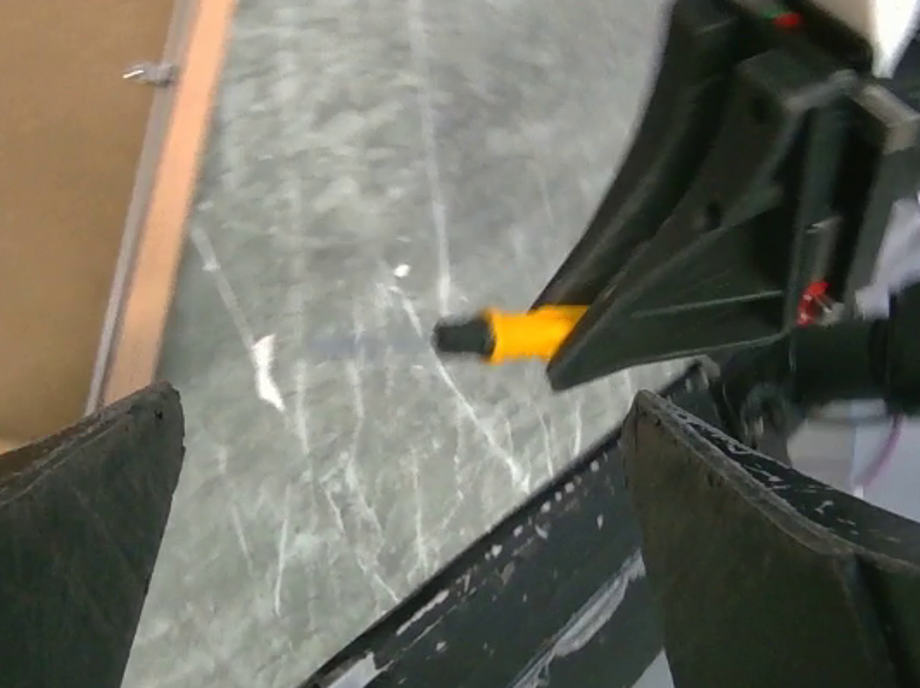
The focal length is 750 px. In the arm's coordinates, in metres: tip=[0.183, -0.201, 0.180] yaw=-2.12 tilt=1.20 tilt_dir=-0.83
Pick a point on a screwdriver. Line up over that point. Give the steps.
Screwdriver: at (503, 337)
Spot straight below the gripper: (166, 436)
Offset right in the image ≈ 0.071 m
Offset up in the image ≈ 0.029 m
Image right, in the arm's axes = (cos(yaw), sin(yaw)) = (cos(-2.12), sin(-2.12)) = (-0.522, -0.853)
Image up, in the arm's axes = (-sin(yaw), cos(yaw)) = (0.853, -0.522)
Move = offset right * image right + offset up * image up = 0.071 * (-0.522, -0.853) + 0.029 * (0.853, -0.522) = (-0.012, -0.076) m
New position = tip + move = (0.183, -0.201) + (-0.012, -0.076) = (0.171, -0.277) m
Length of the move = sqrt((-0.012)^2 + (-0.076)^2) = 0.077 m
Lined up to begin with (within 0.02 m)? 0.077 >= 0.02, so no
